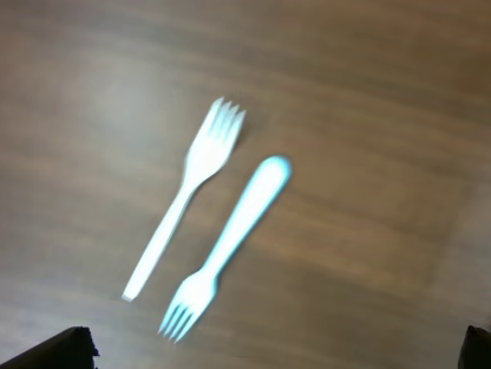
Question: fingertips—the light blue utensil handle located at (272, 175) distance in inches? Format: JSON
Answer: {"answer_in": 8.2}

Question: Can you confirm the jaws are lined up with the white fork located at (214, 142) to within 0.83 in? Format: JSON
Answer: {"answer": false}

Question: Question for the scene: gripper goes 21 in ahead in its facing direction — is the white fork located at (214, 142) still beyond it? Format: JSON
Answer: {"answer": false}

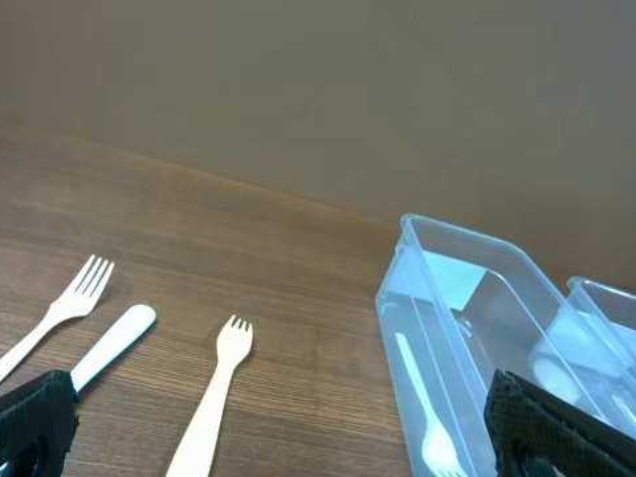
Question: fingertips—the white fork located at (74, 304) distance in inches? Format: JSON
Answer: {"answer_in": 11.1}

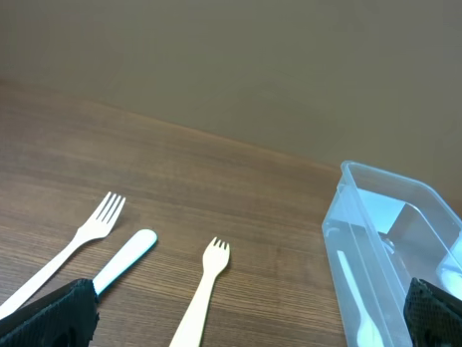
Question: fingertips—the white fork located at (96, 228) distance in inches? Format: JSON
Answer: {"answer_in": 11.1}

